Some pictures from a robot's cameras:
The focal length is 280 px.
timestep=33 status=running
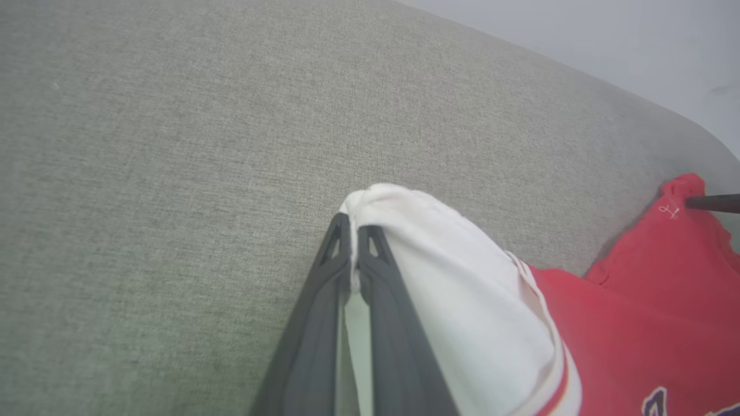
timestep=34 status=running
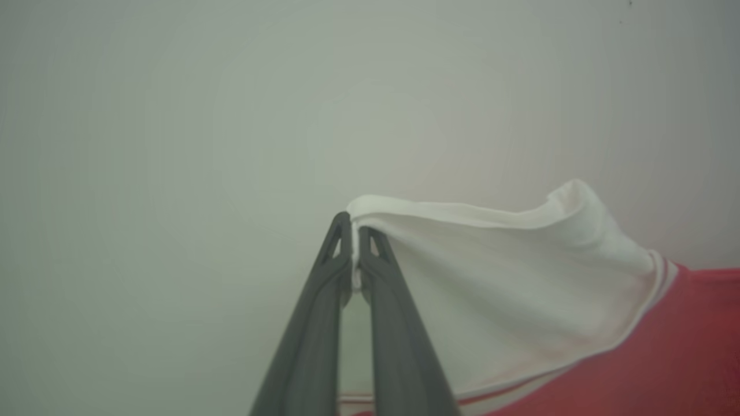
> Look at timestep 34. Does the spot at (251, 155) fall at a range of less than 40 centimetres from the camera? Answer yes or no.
Yes
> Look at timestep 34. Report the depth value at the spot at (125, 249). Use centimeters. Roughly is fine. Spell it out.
Twenty-two centimetres
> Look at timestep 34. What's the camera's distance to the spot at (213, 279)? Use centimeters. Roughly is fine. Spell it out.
Twenty-four centimetres
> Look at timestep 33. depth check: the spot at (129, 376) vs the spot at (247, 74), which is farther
The spot at (247, 74)
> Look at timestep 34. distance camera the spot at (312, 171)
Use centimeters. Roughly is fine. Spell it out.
Twenty-four centimetres
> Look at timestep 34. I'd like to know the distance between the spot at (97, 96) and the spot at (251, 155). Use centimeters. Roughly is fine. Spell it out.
Twelve centimetres
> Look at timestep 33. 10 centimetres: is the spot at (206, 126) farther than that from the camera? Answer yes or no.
Yes
